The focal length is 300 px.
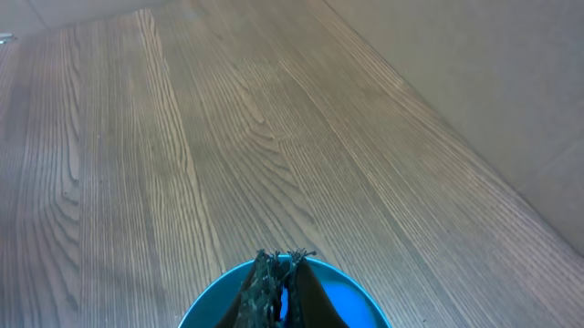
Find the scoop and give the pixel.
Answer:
(338,301)

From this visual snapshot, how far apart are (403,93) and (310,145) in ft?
0.623

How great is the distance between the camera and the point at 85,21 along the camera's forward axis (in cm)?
68.4

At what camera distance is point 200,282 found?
1.091 ft

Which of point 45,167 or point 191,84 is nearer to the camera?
point 45,167

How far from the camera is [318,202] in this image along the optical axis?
38.3cm

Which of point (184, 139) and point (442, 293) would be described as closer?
point (442, 293)

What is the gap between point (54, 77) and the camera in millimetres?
568

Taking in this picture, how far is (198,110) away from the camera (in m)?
0.492

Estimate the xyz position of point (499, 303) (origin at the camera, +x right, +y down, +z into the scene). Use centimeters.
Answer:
(21.9, 14.7, 30.5)

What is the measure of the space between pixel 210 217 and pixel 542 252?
39.2 cm

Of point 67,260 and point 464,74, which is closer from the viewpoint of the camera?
point 67,260

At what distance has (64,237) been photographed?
374 millimetres

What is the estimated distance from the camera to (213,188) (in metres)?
0.403

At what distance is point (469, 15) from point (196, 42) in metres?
0.486

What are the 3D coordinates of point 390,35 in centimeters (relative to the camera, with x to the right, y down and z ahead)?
(17.5, -22.0, 51.0)

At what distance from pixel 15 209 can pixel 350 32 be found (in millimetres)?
631

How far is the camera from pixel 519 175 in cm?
36.8
